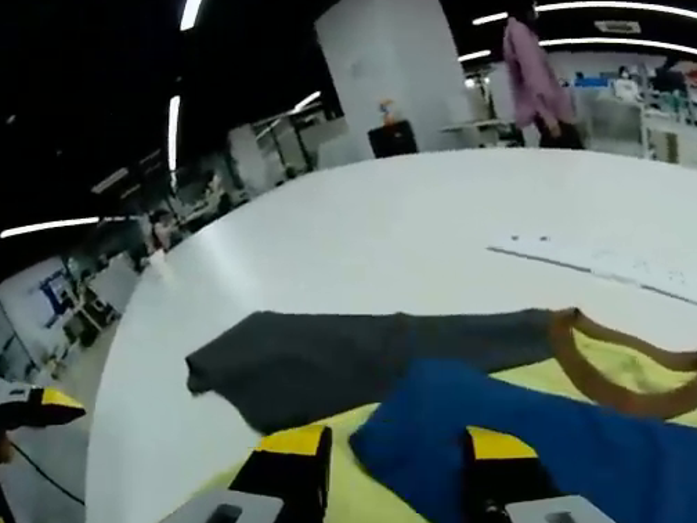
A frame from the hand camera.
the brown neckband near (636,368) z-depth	10.0 cm
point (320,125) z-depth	467.3 cm
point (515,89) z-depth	118.5 cm
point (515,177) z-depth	47.8 cm
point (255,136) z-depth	495.4 cm
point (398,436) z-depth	14.0 cm
